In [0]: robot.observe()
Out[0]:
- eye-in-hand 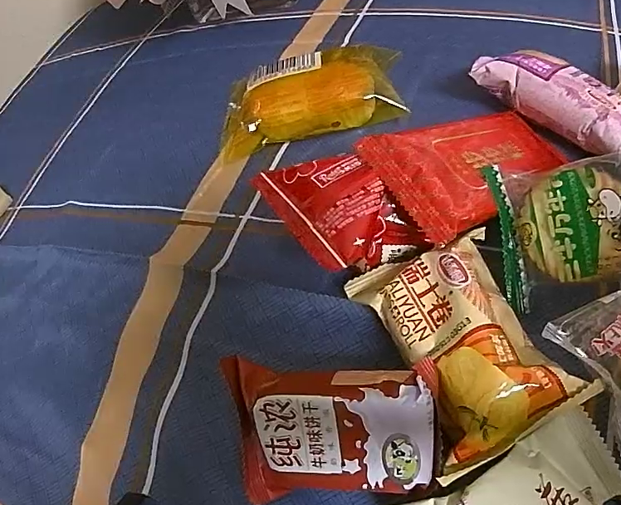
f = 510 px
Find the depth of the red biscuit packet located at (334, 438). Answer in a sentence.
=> The red biscuit packet located at (334, 438) appears at a camera distance of 0.174 m.
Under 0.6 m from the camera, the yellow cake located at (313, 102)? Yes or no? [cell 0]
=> yes
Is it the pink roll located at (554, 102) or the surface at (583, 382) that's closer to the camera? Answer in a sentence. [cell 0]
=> Of the surface at (583, 382) and the pink roll located at (554, 102), the one nearer the lens is the surface at (583, 382).
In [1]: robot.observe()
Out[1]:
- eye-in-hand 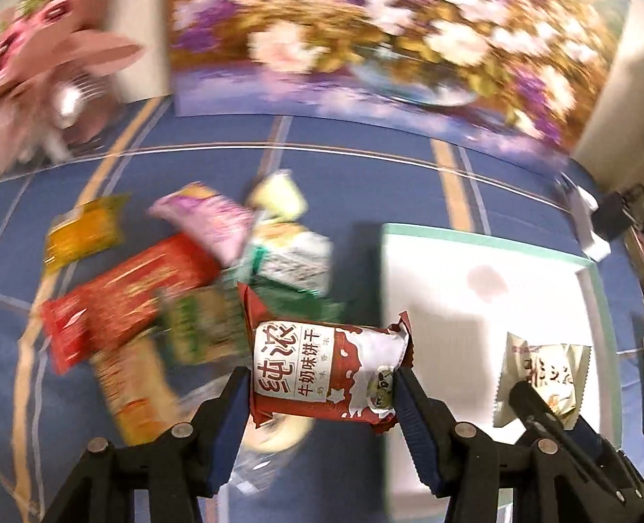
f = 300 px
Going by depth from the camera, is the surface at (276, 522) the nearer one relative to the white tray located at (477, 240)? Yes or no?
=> yes
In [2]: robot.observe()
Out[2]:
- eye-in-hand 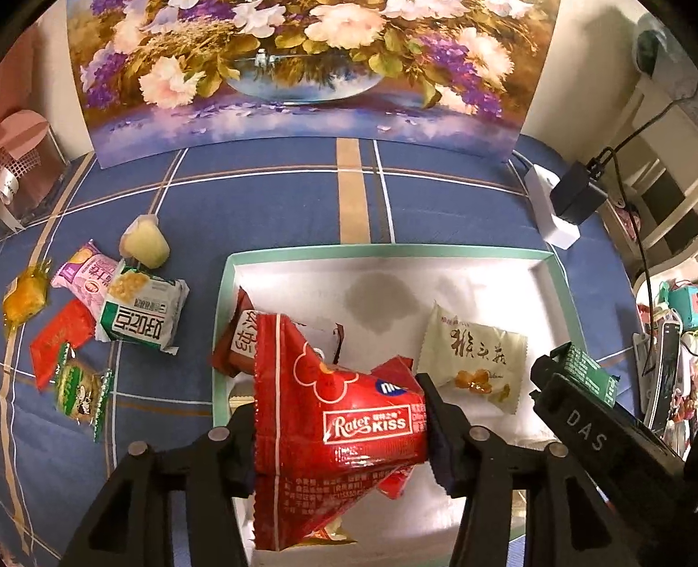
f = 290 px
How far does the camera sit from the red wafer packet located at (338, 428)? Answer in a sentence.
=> From where the picture was taken, the red wafer packet located at (338, 428) is about 0.075 m away.
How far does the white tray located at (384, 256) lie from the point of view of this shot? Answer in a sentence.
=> From the viewpoint of this photo, the white tray located at (384, 256) is 0.216 m away.
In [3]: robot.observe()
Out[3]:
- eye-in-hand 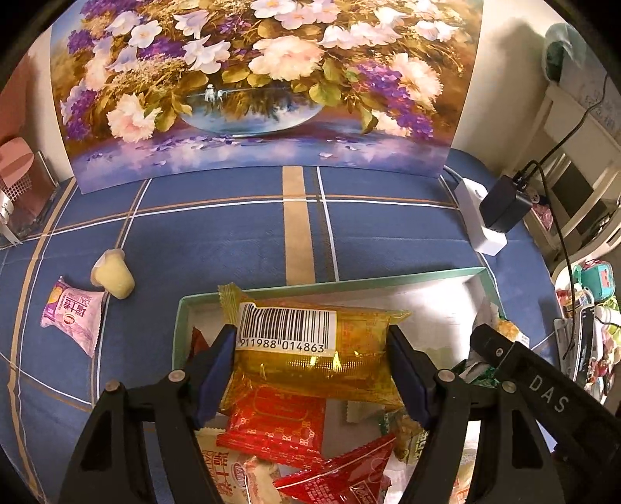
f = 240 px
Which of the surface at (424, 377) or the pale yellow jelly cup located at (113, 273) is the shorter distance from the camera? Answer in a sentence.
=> Comparing the surface at (424, 377) and the pale yellow jelly cup located at (113, 273), the smaller distance from the camera belongs to the surface at (424, 377).
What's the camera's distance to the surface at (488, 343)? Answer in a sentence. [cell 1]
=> In camera coordinates, the surface at (488, 343) has a depth of 0.226 m.
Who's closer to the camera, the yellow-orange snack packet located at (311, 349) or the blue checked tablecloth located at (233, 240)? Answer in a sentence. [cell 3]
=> The nearer to the camera, of the yellow-orange snack packet located at (311, 349) and the blue checked tablecloth located at (233, 240), is the yellow-orange snack packet.
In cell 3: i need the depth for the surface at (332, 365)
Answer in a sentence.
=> The depth at the surface at (332, 365) is 0.095 m.
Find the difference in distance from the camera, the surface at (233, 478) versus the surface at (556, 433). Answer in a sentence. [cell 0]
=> The extra depth of the surface at (233, 478) over the surface at (556, 433) is 0.040 m.
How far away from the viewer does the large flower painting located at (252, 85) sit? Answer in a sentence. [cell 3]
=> Seen from the camera, the large flower painting located at (252, 85) lies at a depth of 0.204 m.
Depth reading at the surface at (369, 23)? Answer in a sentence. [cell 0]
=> The distance between the lens and the surface at (369, 23) is 0.383 m.
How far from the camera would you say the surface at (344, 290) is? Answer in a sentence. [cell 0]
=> The image puts the surface at (344, 290) at a depth of 0.230 m.
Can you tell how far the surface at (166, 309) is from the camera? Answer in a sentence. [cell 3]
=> The distance between the lens and the surface at (166, 309) is 0.186 m.
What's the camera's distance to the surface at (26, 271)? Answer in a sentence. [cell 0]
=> The surface at (26, 271) is at a depth of 0.333 m.
